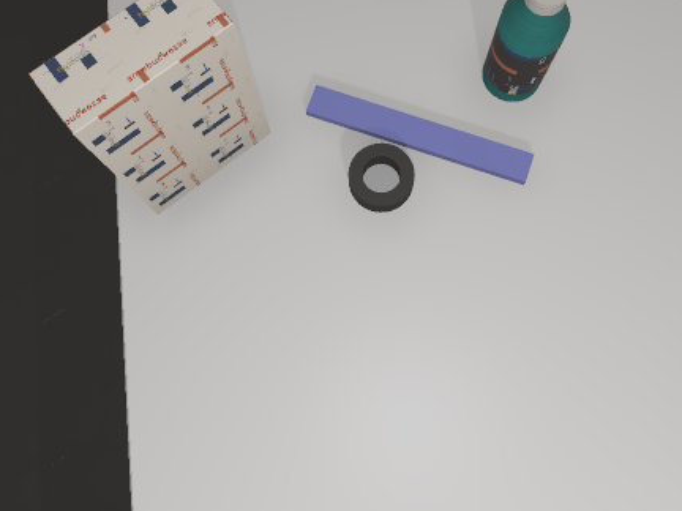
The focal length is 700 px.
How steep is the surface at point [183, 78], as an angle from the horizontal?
Roughly 90 degrees

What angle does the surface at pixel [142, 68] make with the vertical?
Roughly 90 degrees

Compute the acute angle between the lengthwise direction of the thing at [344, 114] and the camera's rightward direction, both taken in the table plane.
Roughly 20 degrees

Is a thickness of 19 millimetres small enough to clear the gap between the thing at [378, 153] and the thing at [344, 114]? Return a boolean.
False

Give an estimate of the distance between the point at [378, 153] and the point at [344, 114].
Roughly 51 millimetres

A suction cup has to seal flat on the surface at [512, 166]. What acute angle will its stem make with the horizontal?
Roughly 89 degrees

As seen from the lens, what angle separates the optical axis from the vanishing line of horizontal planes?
Roughly 77 degrees

